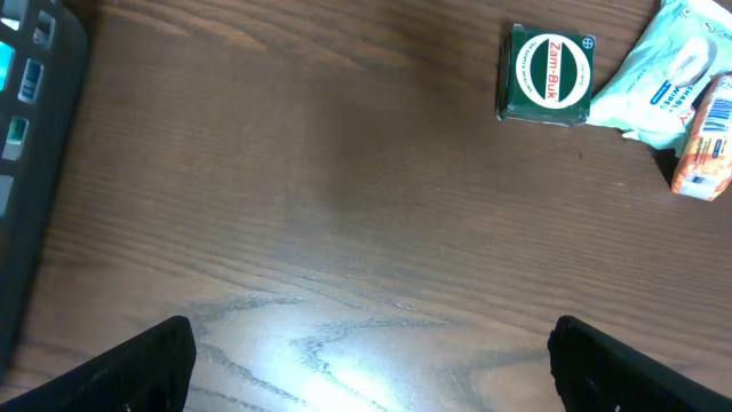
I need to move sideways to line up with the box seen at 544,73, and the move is thirteen centimetres right.
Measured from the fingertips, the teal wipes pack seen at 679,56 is thirty-one centimetres away.
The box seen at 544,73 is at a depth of twenty-six centimetres.
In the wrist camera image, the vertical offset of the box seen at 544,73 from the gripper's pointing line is four centimetres up.
